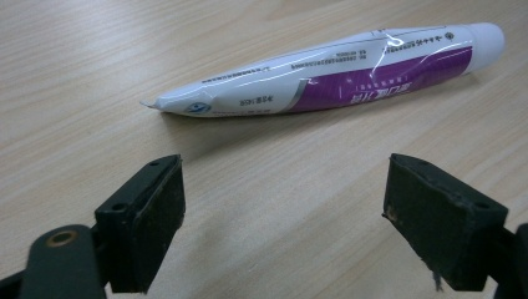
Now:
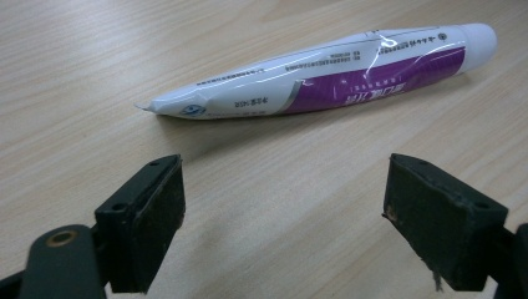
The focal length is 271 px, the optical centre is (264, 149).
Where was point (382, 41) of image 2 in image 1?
[389, 40]
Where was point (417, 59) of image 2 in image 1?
[424, 58]
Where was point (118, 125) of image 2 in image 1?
[123, 122]
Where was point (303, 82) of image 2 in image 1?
[308, 81]
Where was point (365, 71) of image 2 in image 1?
[371, 70]
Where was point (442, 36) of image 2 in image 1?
[449, 36]
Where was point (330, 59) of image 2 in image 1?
[336, 57]
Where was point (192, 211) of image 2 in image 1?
[196, 209]
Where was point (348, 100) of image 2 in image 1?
[353, 99]
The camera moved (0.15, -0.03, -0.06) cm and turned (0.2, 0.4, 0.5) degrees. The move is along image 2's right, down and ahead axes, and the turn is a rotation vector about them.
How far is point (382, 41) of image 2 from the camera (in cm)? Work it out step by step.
In image 1: (389, 40)
Lens distortion: small
Corrected for the turn = (389, 40) rotated by (-0.2, -0.4, -0.5) degrees = (386, 40)
Disparity in x = 386 - 382 = 4 px, too small to triangulate
Estimated depth ≈ 14.8 cm
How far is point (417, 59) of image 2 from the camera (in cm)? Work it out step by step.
In image 1: (424, 58)
Lens distortion: small
Corrected for the turn = (424, 58) rotated by (-0.2, -0.4, -0.5) degrees = (420, 58)
Disparity in x = 420 - 417 = 3 px, too small to triangulate
Estimated depth ≈ 14.9 cm
